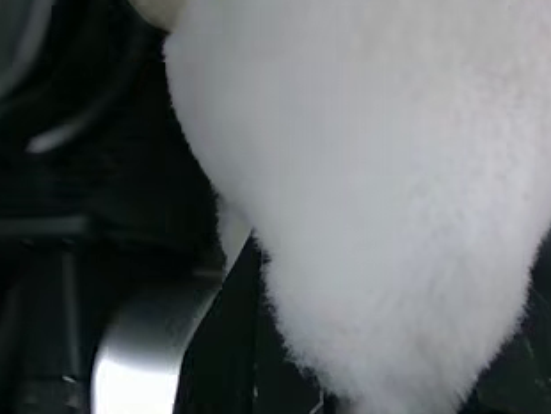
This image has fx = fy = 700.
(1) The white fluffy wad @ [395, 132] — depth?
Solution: approximately 6.1 centimeters
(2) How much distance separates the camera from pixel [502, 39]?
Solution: approximately 6.3 centimeters
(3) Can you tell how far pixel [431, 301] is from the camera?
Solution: approximately 6.2 centimeters
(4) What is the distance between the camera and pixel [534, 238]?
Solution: approximately 6.4 centimeters
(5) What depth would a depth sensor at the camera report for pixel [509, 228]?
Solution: approximately 6.2 centimeters
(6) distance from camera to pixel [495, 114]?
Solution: approximately 6.2 centimeters
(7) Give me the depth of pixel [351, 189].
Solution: approximately 6.2 centimeters
